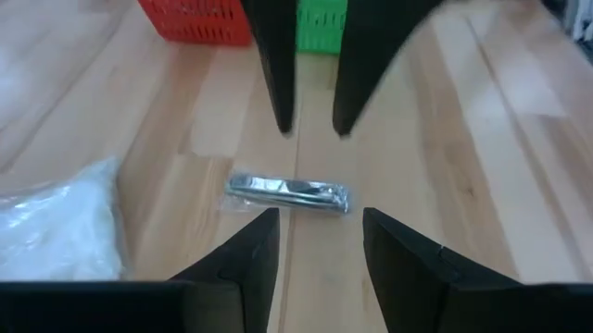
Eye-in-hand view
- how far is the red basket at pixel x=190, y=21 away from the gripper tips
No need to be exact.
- approximately 25 cm
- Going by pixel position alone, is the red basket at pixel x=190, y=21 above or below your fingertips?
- above
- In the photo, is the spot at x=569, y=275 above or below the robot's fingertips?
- below
